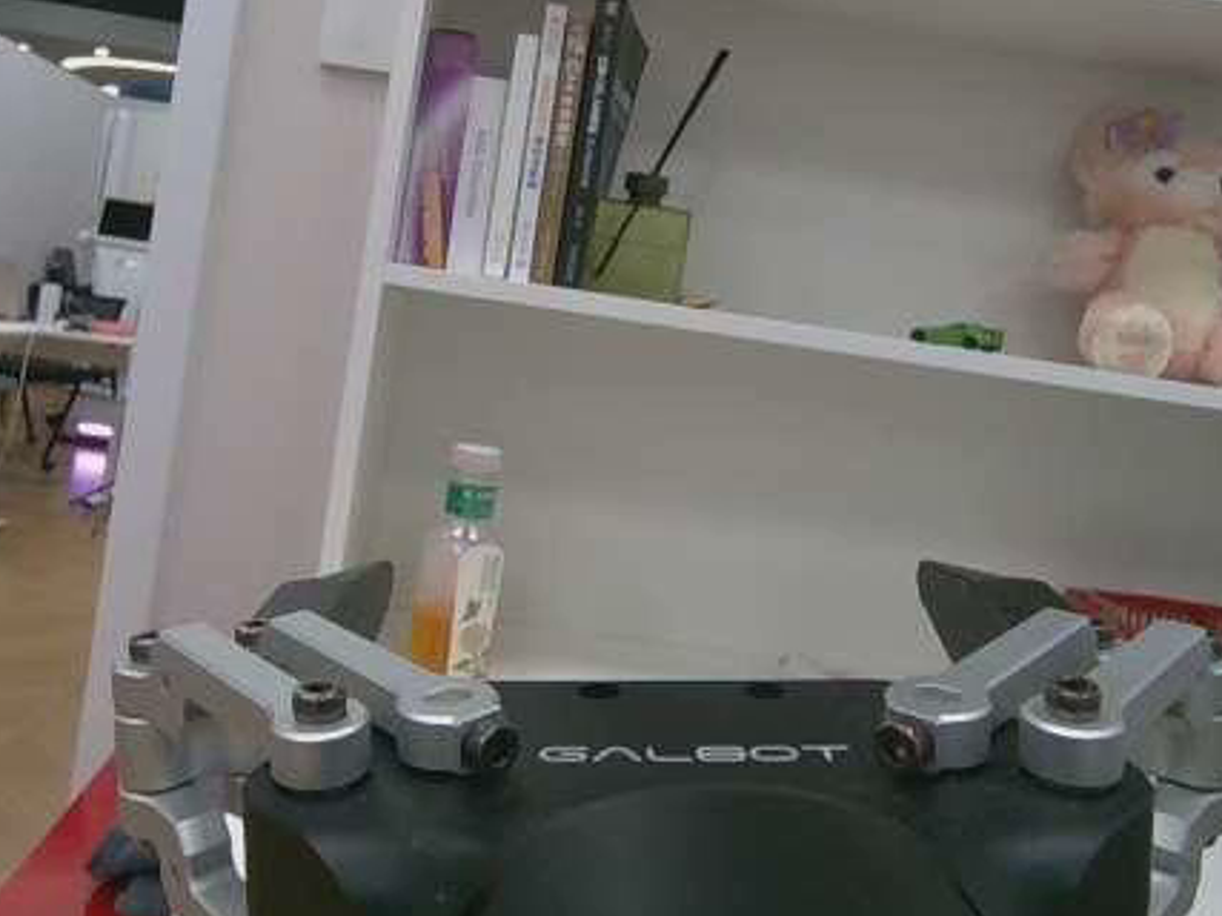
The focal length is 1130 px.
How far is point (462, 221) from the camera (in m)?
0.960
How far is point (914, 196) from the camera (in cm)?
117.2
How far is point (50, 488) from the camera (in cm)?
446.5
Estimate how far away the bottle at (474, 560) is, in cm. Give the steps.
Real size ≈ 6.5 cm
Opposite edges: (424, 553), (503, 565)
Size in pixels = √((503 - 424)² + (565 - 553)²) = 80 px
Depth = focal length × real size / size in pixels = 1130 × 6.5 / 80 = 91.8 cm
